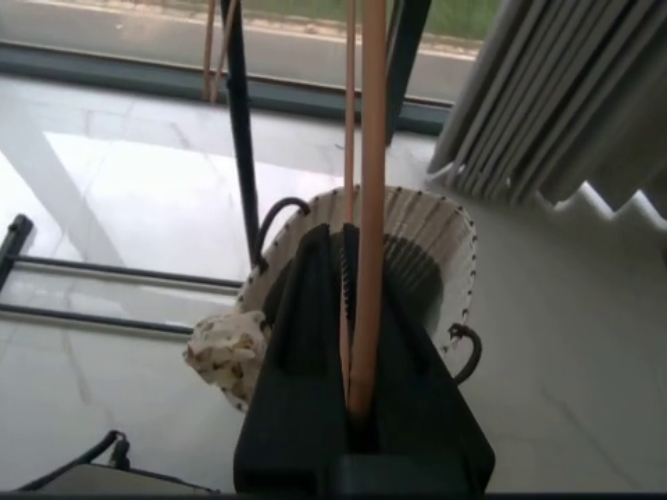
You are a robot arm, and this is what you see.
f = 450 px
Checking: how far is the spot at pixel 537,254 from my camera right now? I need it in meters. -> 1.318 m.
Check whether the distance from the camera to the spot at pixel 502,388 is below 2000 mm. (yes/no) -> Yes.
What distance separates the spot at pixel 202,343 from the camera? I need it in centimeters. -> 61.3 cm.
